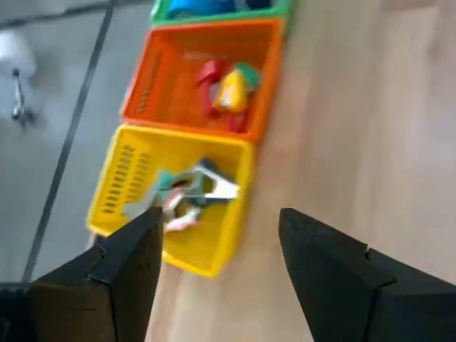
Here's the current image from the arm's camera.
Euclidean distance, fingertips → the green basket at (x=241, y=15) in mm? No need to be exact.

~246mm

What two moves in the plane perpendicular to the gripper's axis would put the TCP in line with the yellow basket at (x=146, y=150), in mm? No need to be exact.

left: 69mm, then down: 37mm

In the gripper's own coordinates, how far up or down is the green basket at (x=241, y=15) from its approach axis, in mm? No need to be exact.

up: 97mm

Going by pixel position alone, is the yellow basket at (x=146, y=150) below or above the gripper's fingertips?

above

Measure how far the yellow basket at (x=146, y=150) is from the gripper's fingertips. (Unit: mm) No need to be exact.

~246mm

